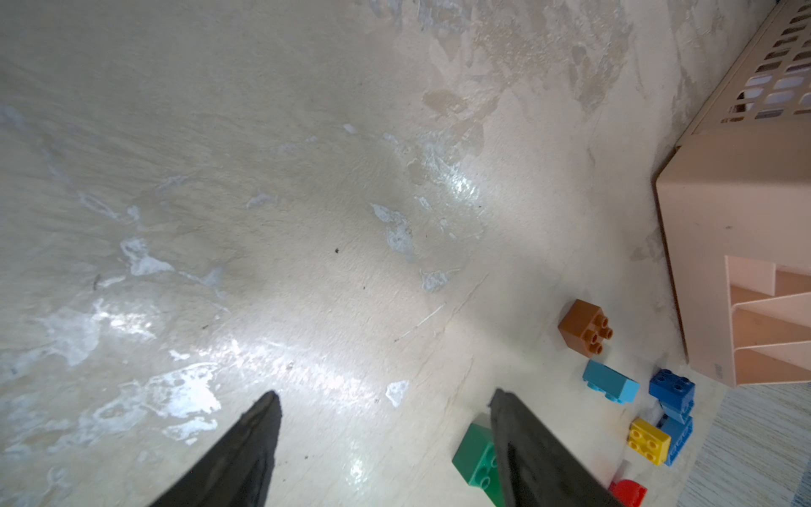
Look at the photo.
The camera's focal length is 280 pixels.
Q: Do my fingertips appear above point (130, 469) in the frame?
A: yes
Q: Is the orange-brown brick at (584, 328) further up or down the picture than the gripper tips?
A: up
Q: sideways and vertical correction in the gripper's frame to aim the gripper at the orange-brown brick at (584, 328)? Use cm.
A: right by 15.4, then down by 6.9
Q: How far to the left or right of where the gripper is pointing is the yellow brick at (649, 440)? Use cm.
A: right by 30.0
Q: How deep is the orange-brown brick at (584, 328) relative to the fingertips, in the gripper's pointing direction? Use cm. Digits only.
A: 11.2
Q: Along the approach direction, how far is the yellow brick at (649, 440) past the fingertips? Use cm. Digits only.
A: 13.7
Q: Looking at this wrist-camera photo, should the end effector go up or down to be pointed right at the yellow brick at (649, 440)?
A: down
